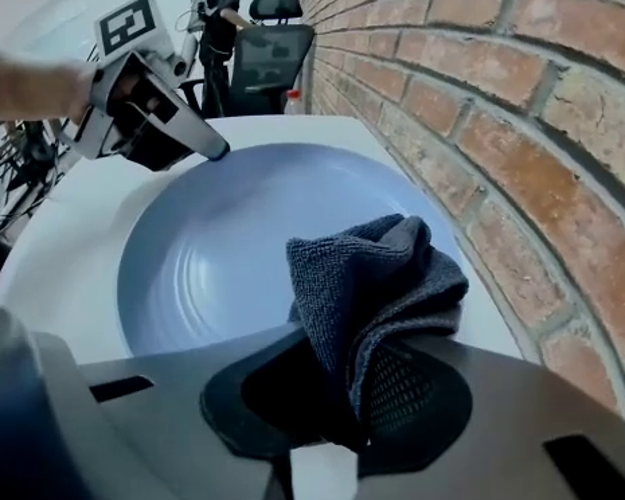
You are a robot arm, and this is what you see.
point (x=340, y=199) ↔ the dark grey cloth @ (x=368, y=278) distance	0.14 m.
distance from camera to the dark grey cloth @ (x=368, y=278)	0.09 m.
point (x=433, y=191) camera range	0.20 m.
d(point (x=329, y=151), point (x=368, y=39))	0.32 m.
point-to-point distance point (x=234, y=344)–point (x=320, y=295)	0.04 m.
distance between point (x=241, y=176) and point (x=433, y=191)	0.22 m.
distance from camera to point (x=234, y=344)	0.08 m.
